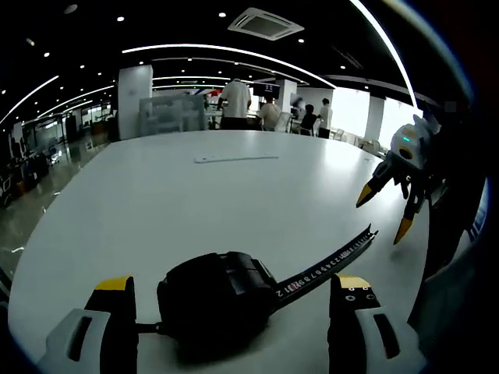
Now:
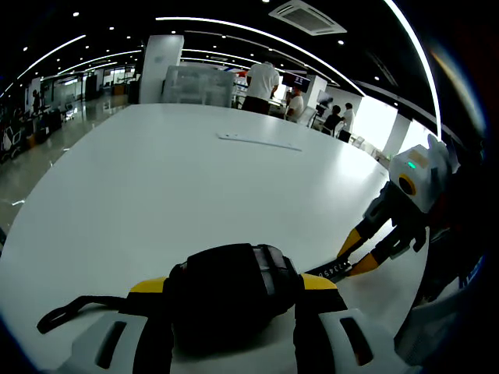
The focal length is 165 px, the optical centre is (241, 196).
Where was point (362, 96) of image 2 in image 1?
[333, 88]
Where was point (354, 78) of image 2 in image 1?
[321, 73]
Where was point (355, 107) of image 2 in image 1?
[330, 101]
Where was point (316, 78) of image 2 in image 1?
[285, 82]
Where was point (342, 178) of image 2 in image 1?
[330, 174]
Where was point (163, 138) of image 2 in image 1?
[145, 172]
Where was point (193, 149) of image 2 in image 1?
[176, 177]
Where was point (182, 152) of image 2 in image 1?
[165, 183]
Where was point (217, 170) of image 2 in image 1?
[202, 194]
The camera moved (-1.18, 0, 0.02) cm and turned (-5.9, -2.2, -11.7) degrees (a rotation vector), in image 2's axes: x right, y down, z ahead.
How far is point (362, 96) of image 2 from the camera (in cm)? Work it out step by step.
Match in image 1: (333, 88)
Lens distortion: too large to triangulate
Depth ~ 410.2 cm
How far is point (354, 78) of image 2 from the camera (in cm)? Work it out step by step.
Match in image 1: (321, 73)
Lens distortion: too large to triangulate
Depth ~ 350.9 cm
